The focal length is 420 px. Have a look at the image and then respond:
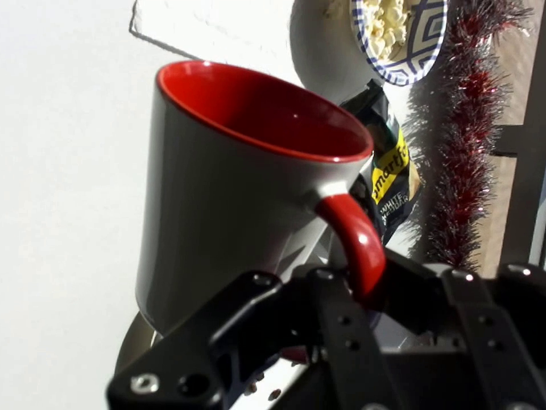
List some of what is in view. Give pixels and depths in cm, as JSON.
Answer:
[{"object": "red handle", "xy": [358, 238], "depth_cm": 13.1}, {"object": "cup", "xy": [228, 216], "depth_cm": 13.9}]

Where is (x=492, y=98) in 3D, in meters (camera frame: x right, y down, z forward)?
(0.272, -0.132, 0.516)

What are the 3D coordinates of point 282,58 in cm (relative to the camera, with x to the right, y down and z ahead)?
(0.9, -13.5, 38.6)

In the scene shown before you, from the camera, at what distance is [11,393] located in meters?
0.293

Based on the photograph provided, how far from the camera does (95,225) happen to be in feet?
1.014

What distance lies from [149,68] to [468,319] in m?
0.289

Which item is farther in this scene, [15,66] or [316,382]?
[15,66]

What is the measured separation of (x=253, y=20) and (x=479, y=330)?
334 millimetres

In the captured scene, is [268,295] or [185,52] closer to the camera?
[268,295]

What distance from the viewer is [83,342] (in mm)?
318

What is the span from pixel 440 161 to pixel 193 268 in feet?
1.548

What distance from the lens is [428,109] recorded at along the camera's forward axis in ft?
1.746

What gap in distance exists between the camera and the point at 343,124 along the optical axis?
0.179 m

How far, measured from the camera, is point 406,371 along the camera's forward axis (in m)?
0.091

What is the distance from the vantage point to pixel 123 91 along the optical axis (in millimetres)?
306

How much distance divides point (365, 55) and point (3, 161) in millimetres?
313

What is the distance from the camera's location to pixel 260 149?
126 mm

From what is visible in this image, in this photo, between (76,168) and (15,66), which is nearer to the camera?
(15,66)
